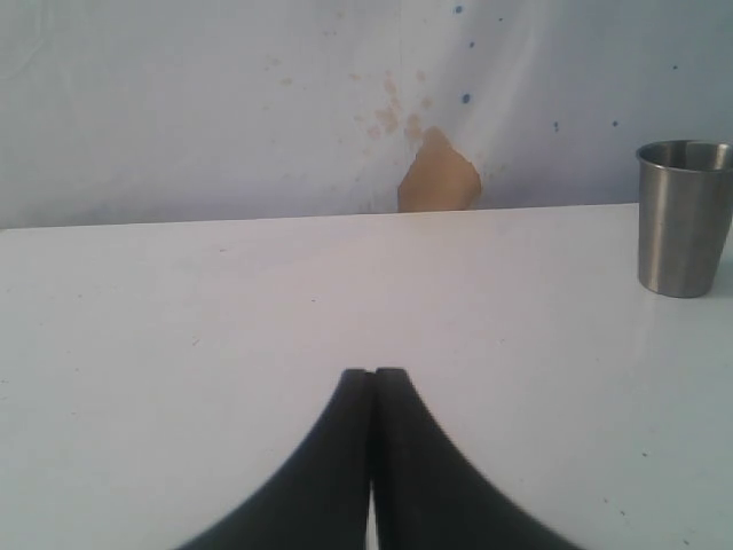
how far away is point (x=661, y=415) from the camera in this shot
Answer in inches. 14.5 inches
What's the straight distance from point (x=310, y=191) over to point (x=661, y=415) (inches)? 20.3 inches
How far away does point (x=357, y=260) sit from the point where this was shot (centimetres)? 60.6 centimetres
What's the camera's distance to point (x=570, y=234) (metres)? 0.631 metres
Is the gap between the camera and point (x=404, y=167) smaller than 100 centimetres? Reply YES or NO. YES
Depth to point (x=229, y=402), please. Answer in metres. 0.407 metres
